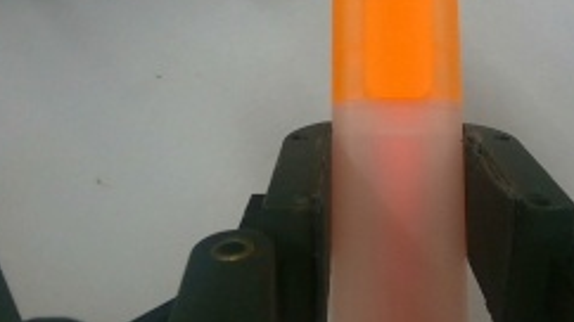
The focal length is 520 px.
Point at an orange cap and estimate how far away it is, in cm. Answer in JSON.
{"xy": [397, 62], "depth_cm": 9.2}
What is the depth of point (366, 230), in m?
0.088
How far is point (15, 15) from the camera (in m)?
0.204
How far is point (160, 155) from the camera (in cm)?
17.2
